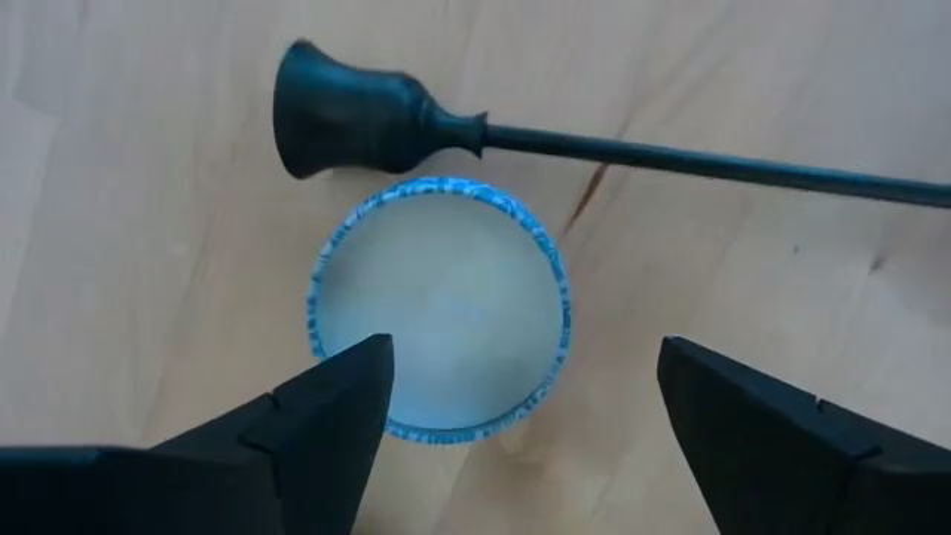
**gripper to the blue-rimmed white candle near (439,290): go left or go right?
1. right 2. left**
2

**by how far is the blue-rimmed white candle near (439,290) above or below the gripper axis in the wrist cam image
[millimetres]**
up by 13 mm

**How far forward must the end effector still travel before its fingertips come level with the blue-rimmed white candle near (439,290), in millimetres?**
6 mm

